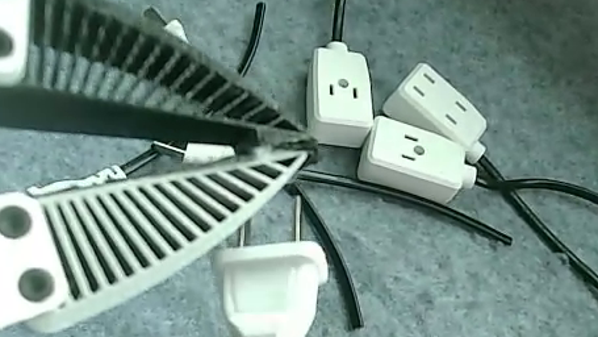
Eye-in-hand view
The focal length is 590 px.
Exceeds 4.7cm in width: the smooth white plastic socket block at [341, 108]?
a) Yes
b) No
b)
